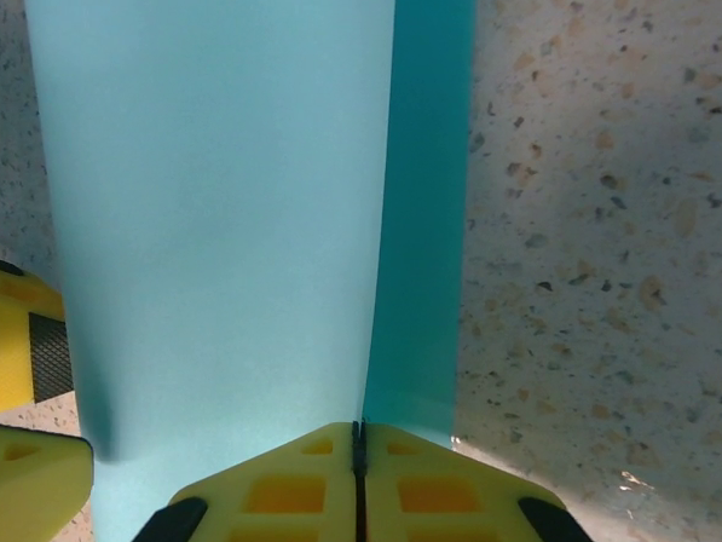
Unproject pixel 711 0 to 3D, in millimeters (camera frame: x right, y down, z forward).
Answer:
(50, -38, 68)

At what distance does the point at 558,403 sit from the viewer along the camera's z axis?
0.291 feet

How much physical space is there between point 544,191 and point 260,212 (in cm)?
5.7

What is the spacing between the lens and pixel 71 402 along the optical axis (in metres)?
0.163

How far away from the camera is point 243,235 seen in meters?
0.104

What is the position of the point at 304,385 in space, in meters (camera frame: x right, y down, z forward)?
(-0.013, 0.026, 0.108)

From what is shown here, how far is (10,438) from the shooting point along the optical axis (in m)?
0.088

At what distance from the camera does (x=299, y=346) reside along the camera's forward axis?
0.106 meters

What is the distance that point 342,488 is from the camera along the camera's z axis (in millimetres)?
66

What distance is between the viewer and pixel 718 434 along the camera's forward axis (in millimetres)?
78

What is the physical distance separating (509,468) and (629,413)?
0.026m

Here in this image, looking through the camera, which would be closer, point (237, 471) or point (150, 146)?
point (237, 471)

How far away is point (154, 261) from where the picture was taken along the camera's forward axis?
11.2cm

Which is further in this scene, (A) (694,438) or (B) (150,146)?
(B) (150,146)

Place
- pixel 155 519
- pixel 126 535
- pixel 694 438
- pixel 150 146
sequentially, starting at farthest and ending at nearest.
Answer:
pixel 126 535 > pixel 150 146 > pixel 694 438 > pixel 155 519

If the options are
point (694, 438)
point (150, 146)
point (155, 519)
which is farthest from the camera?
point (150, 146)

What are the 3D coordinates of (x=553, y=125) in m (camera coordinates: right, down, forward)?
(0.032, -0.025, 0.080)

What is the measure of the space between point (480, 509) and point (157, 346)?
8.7 cm

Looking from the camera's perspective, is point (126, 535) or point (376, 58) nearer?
point (376, 58)

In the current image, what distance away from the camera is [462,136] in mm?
87

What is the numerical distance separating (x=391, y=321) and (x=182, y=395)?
0.189ft

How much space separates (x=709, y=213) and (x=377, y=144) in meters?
0.056

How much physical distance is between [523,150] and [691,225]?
1.12 inches
